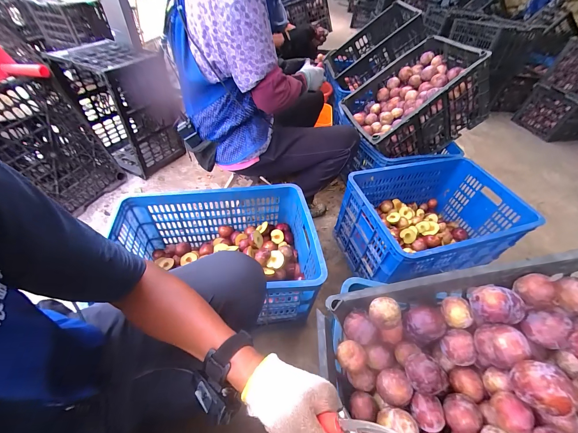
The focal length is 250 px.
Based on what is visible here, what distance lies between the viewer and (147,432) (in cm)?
62.7

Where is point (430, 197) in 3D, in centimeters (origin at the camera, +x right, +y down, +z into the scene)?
(62.3, -8.3, 112.1)

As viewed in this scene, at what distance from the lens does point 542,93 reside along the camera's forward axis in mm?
1788

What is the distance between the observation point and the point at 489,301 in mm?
402

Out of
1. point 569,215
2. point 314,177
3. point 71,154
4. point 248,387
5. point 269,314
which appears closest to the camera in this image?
point 248,387

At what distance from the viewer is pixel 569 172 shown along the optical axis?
1510 mm

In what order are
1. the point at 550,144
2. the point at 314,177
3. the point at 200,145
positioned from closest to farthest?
1. the point at 200,145
2. the point at 314,177
3. the point at 550,144

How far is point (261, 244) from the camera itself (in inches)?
33.06

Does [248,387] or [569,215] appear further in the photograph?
[569,215]

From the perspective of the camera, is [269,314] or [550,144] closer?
[269,314]

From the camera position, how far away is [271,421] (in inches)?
9.90

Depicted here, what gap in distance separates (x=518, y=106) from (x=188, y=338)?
2.81 metres

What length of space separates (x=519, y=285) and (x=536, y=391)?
0.15 m

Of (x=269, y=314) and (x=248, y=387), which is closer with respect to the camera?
(x=248, y=387)

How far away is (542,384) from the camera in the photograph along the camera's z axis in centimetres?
32.1

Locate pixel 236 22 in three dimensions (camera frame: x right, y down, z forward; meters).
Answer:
(-0.118, -0.439, 0.576)

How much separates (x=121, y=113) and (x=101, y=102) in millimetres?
278

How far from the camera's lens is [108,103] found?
122.7 cm

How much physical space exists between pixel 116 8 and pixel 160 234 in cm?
98.8

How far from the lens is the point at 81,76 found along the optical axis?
1125mm

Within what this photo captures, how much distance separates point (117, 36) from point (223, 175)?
2.474 ft

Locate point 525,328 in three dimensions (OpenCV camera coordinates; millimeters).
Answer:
(358, 170, 386)

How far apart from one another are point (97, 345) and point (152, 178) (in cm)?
104.0
